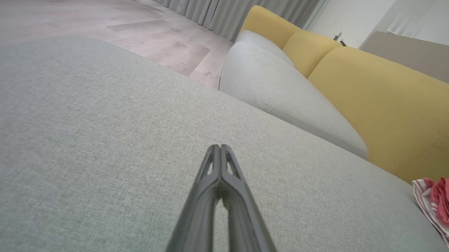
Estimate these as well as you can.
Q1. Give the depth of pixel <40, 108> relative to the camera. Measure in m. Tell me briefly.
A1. Around 0.166 metres.

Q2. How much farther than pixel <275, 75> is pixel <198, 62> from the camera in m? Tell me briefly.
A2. Around 0.862 metres deeper.

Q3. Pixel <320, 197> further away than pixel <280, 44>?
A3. no

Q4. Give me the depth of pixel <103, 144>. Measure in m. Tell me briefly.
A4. 0.164 metres, roughly.

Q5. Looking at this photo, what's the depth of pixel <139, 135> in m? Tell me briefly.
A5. 0.190 metres, roughly.

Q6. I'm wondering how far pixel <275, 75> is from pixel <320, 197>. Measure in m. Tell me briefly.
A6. 0.674 metres

